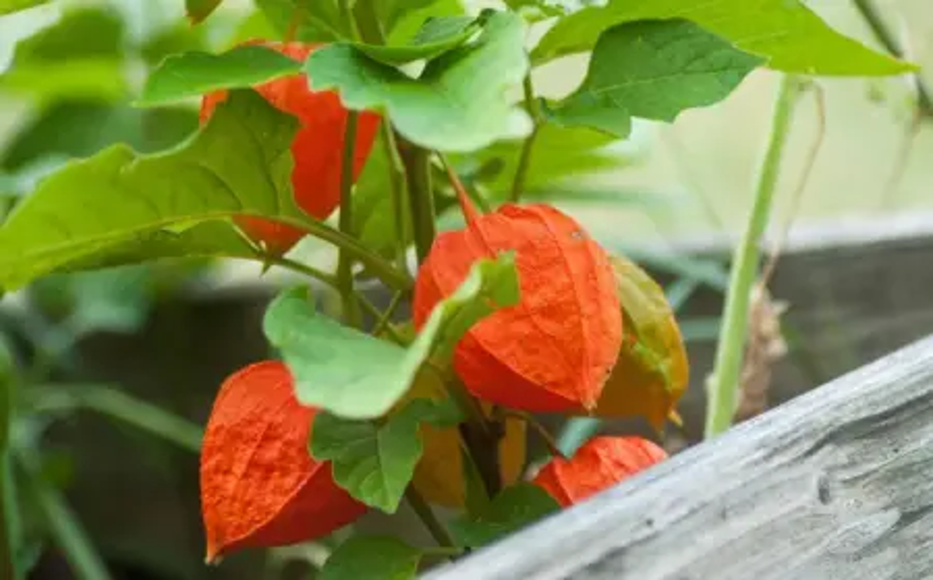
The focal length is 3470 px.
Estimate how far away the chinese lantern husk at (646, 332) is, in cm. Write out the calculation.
Edge pixels: (624, 257), (610, 417)
True size ≈ 4.3 cm
Apparent size = √((624 - 610)² + (417 - 257)²) = 161 px
Distance from the camera = focal length · true size / apparent size = 3470 · 4.3 / 161 = 92.7 cm
